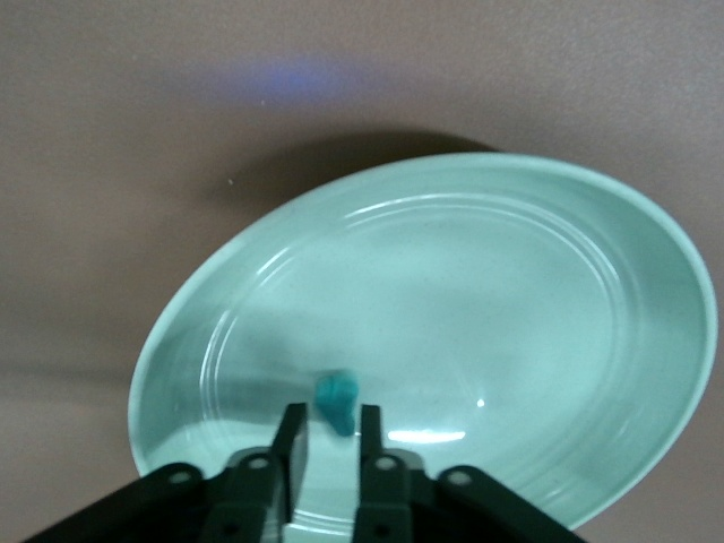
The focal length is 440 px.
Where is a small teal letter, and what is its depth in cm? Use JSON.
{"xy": [336, 401], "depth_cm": 15.3}
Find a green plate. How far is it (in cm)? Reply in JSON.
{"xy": [453, 328], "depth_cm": 15.3}
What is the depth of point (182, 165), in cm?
12.3
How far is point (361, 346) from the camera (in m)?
0.151
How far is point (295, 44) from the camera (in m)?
0.112
